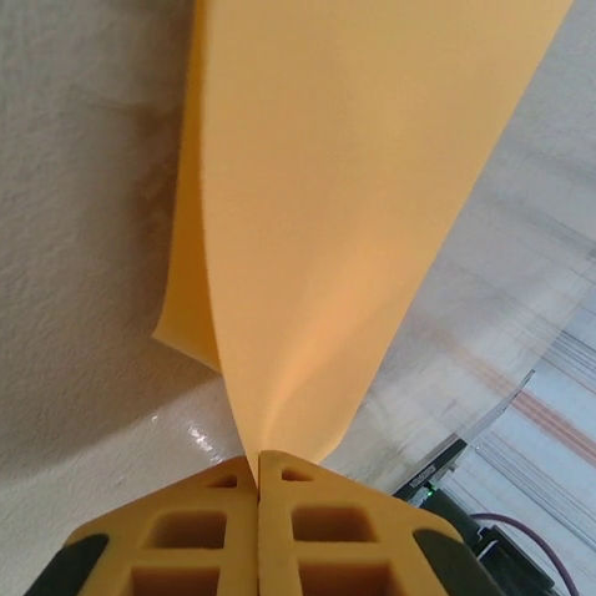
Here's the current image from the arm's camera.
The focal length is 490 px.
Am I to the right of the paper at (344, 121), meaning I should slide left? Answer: no
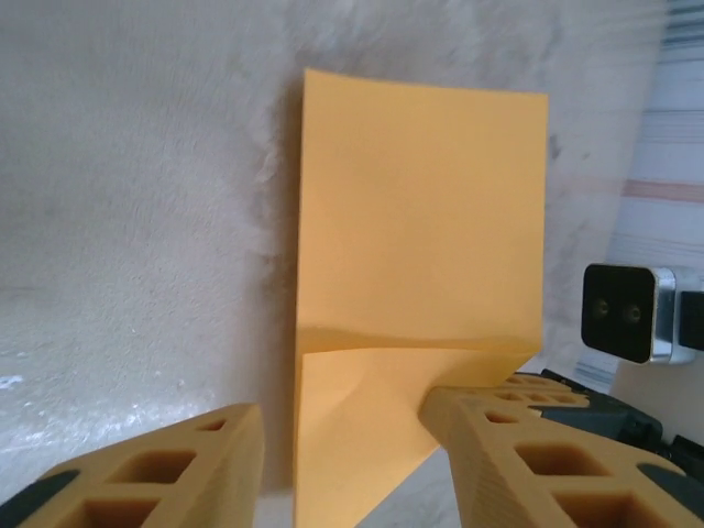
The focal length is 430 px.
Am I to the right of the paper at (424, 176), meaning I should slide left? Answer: no
